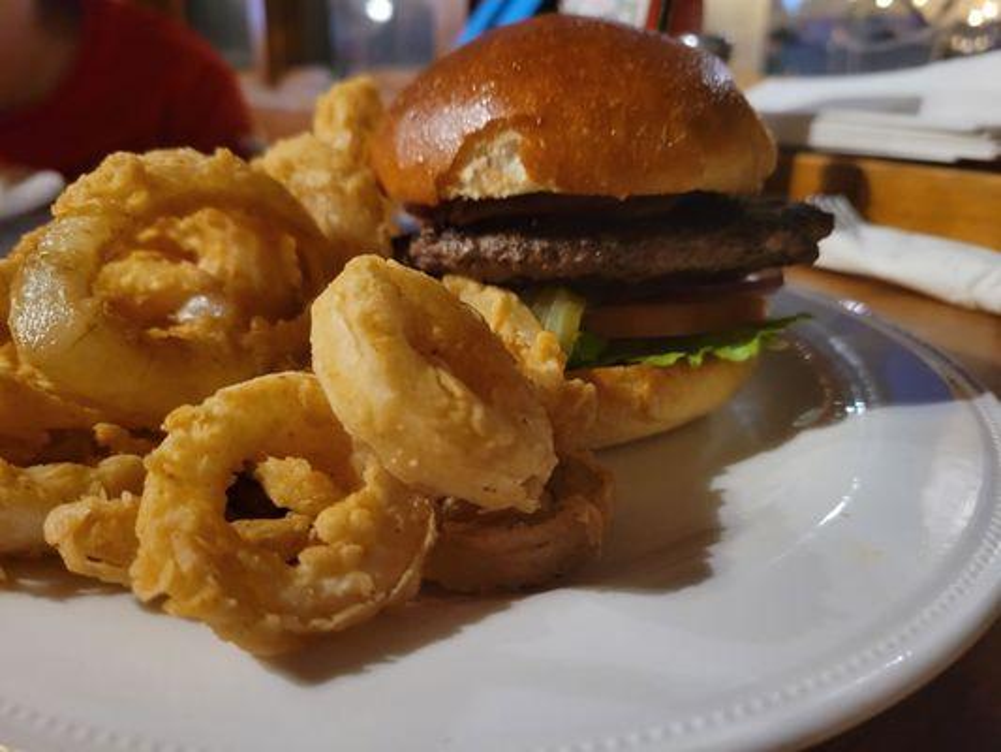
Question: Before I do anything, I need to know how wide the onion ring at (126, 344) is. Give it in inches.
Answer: 2.9 inches

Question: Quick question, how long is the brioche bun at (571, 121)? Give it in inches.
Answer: 4.0 inches

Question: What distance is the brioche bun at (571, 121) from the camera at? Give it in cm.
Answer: 39.4 centimetres

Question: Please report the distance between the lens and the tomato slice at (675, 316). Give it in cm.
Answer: 41.3 centimetres

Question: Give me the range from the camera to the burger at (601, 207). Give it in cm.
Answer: 40.8 centimetres

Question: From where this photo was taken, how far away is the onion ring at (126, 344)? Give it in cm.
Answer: 33.4 centimetres

